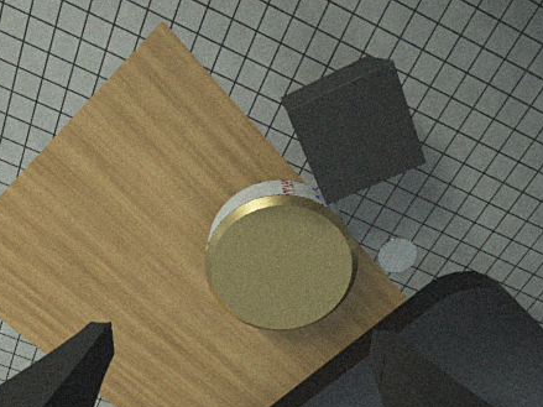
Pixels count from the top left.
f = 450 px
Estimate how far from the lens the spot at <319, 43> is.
24.0 cm

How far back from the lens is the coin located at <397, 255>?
28.2 cm

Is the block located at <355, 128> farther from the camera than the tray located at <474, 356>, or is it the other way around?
The tray

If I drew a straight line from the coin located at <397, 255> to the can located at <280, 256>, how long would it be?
8.3 cm

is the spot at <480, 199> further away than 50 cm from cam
No

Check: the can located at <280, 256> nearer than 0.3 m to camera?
Yes

